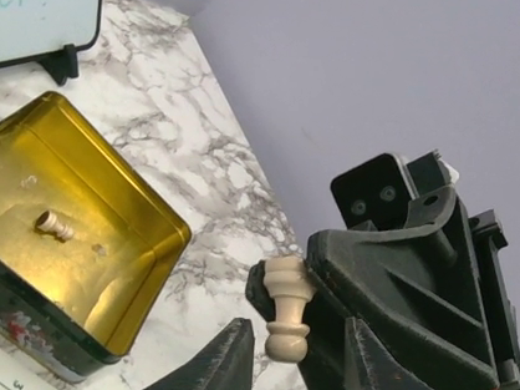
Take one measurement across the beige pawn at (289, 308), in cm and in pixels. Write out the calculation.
Physical span ≈ 2.9 cm
Edges: (288, 256), (290, 361)
Apparent span = √((290 - 288)² + (361 - 256)²) = 105 px
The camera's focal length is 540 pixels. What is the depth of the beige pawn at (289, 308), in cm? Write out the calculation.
Distance from the camera = focal length × physical span / apparent span = 540 × 2.9 / 105 = 14.9 cm
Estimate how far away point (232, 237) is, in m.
0.658
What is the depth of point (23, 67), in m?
0.495
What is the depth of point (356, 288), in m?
0.149
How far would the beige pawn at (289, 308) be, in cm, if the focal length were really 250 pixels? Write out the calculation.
Distance from the camera = focal length × physical span / apparent span = 250 × 2.9 / 105 = 6.9 cm
